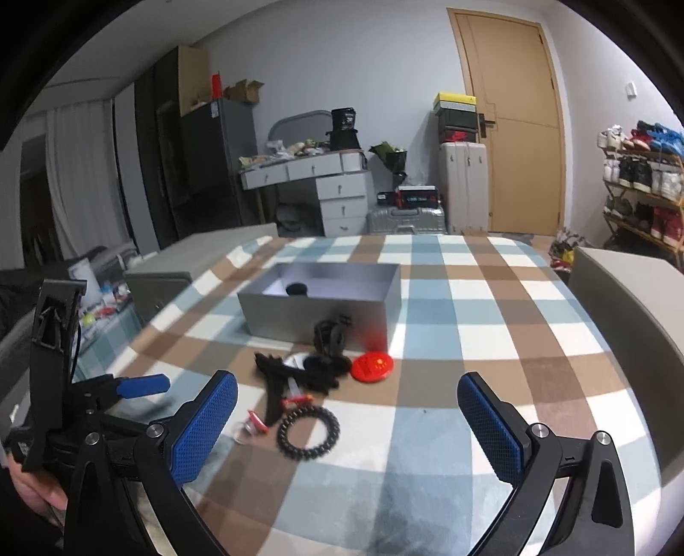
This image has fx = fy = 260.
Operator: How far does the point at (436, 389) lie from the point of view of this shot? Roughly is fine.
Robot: 9 in.
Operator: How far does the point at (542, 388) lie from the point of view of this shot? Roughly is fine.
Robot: 7 in.
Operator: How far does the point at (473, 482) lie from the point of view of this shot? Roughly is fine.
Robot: 5 in.
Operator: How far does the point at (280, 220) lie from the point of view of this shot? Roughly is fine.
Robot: 80 in.
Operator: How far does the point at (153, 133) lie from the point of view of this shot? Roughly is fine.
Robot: 68 in.
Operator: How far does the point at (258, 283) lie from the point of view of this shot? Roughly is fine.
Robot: 13 in.
